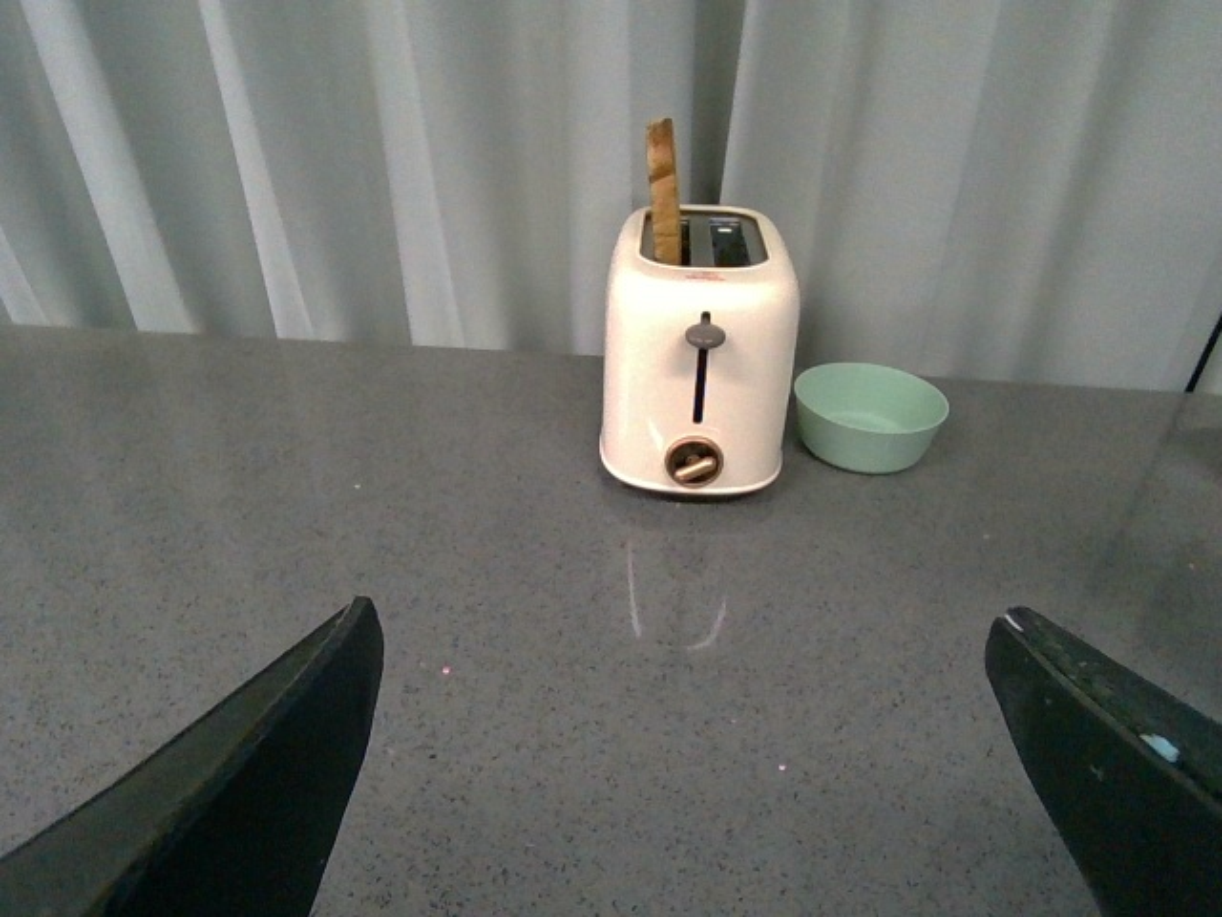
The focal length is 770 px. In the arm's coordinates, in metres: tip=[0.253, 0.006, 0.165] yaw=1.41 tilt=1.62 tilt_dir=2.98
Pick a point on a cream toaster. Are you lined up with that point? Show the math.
Cream toaster: at (701, 329)
Going straight down, the gripper lands: below the picture
Error right in the picture ≈ 0.049 m
Error up in the picture ≈ 0.366 m
Picture right, in the arm's axes = (cos(yaw), sin(yaw)) = (cos(1.41), sin(1.41)) = (0.160, 0.987)
Picture up, in the arm's axes = (-sin(yaw), cos(yaw)) = (-0.987, 0.160)
Move = error right × picture right + error up × picture up = 0.049 × (0.160, 0.987) + 0.366 × (-0.987, 0.160) = (-0.353, 0.107) m
Target = tip + move = (0.253, 0.006) + (-0.353, 0.107) = (-0.100, 0.113) m
Length of the move = √((-0.353)² + 0.107²) = 0.369 m
Lined up (within 0.02 m)? 0.369 ≥ 0.02, so no
